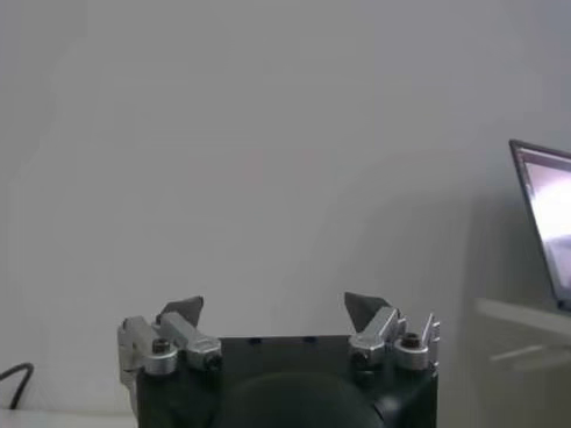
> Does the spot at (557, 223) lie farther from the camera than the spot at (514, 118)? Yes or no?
No
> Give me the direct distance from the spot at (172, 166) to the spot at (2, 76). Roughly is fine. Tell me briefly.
It comes to 10 in.
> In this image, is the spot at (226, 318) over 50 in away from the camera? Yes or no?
No
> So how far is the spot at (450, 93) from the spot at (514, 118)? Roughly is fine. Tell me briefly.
That's roughly 5 in.
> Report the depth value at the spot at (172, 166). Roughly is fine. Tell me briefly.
Around 22 in.
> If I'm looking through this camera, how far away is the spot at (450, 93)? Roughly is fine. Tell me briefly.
The camera is 26 in from the spot at (450, 93).
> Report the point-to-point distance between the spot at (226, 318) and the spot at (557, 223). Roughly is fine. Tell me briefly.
I'd say 20 in.
